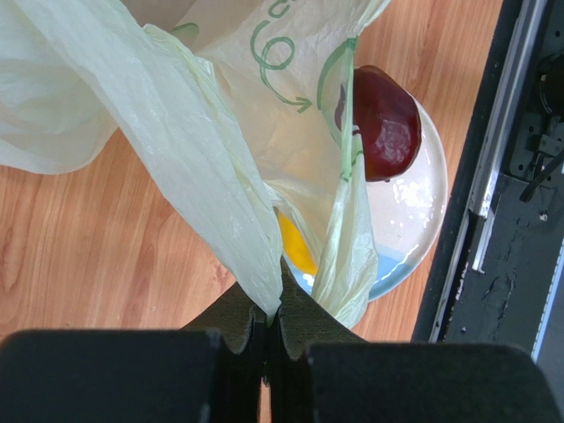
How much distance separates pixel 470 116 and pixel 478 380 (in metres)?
0.407

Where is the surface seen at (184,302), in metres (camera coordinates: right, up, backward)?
(-0.081, -0.075, -0.313)

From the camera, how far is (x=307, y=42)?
6.09 inches

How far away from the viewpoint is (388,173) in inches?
11.12

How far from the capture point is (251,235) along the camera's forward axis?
9.9 cm

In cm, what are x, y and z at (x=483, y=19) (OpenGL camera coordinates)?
(19.7, 18.9, -37.9)

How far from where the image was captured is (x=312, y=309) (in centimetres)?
9.4

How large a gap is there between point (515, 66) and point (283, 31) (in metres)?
0.343

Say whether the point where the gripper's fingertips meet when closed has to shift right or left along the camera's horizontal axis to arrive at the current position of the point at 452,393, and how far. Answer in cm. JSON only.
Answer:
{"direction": "right", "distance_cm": 2.0}

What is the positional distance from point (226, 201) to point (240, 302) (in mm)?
26

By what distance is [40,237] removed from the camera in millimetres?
277

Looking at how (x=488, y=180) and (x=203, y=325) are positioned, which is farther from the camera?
(x=488, y=180)

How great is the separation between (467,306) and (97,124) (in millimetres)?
386

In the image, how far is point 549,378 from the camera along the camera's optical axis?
438 mm

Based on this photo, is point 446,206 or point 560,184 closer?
point 446,206

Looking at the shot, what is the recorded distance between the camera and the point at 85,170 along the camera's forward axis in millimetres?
282

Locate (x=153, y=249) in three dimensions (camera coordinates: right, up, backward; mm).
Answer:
(-104, -31, -302)

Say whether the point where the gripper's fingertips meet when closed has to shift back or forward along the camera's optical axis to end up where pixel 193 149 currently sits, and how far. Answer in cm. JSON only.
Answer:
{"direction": "back", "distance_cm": 5.3}

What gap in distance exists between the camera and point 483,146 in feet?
1.312

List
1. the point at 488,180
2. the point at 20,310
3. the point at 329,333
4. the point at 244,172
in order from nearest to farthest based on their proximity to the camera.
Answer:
1. the point at 329,333
2. the point at 244,172
3. the point at 20,310
4. the point at 488,180

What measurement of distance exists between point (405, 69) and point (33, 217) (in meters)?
0.338

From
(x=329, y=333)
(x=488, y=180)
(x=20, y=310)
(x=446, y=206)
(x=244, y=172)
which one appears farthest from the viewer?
(x=488, y=180)

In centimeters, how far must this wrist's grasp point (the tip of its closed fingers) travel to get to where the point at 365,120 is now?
15.9

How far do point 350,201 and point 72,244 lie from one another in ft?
0.775

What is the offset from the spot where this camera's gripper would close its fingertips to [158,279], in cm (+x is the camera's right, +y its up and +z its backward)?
(-9.4, -3.5, -15.6)

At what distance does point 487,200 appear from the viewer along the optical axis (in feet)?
1.303

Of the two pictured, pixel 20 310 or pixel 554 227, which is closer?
pixel 20 310
